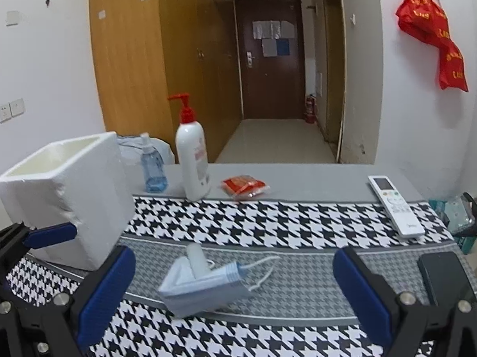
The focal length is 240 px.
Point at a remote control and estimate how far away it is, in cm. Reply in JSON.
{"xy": [395, 206], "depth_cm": 34.5}
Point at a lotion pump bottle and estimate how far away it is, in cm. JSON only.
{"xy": [192, 158], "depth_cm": 41.6}
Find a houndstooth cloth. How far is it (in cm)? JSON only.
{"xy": [272, 342], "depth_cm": 20.2}
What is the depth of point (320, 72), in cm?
283.0
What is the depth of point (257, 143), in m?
2.870
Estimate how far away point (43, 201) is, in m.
0.239
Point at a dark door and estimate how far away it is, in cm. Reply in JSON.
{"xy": [270, 54], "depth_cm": 337.3}
